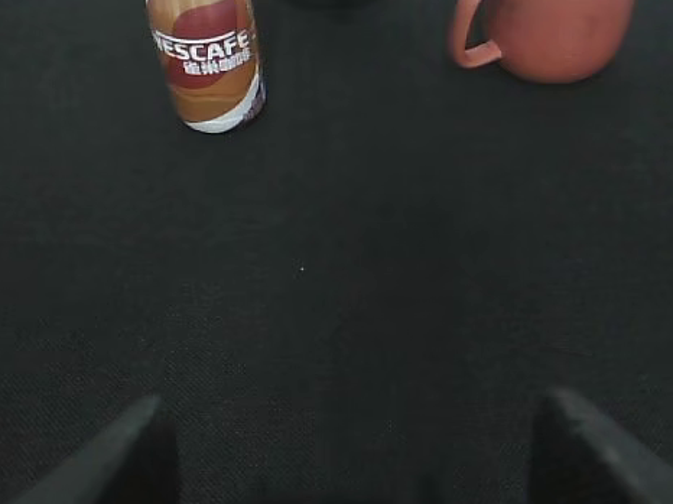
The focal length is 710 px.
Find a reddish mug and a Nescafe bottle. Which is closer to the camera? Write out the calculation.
Reddish mug: pixel (552, 31), depth: about 28.0 cm
Nescafe bottle: pixel (202, 20), depth: about 25.0 cm
Compare the depths: 25.0 < 28.0
Closer: Nescafe bottle
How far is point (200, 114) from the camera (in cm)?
28.5
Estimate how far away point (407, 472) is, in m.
0.208
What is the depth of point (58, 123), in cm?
31.3
